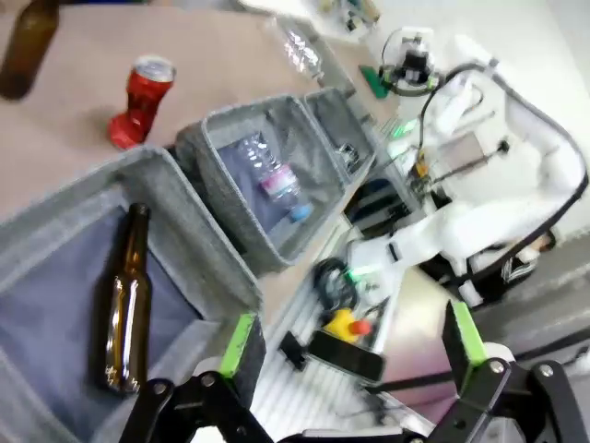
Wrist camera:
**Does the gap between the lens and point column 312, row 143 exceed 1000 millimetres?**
No.

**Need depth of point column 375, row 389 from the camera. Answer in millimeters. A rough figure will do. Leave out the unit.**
631

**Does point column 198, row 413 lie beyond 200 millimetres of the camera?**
No.

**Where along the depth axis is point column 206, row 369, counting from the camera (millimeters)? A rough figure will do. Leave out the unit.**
105

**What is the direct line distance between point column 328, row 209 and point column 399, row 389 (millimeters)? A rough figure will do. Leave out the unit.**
393

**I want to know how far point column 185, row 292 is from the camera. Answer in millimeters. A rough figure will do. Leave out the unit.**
375

